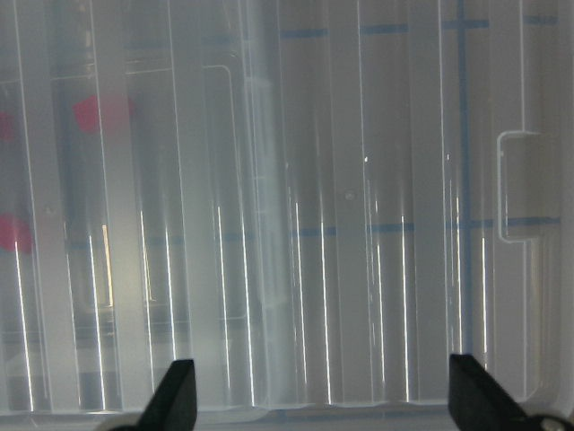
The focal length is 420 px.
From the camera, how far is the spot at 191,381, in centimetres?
13.9 centimetres
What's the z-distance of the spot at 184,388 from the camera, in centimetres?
12.9 centimetres
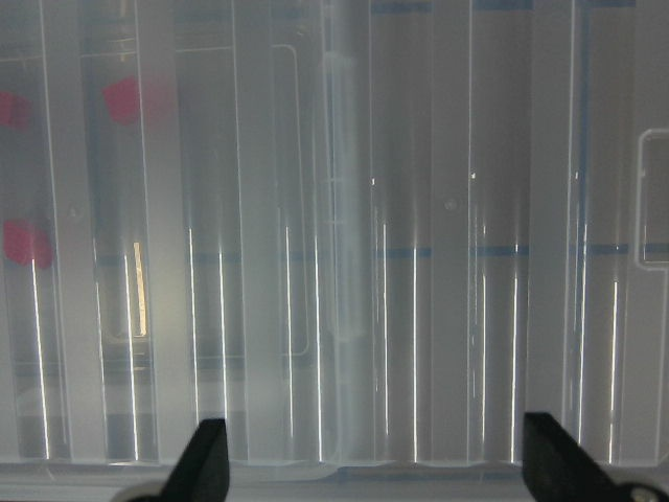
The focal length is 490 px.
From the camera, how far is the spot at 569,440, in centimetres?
12.5 centimetres
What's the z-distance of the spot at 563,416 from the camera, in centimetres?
31.4 centimetres
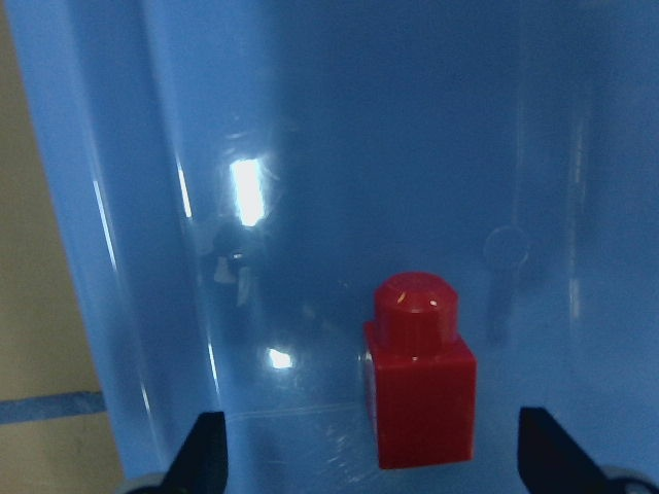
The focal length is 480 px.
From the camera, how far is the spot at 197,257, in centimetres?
15.9 centimetres
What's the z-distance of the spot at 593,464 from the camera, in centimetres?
11.2 centimetres
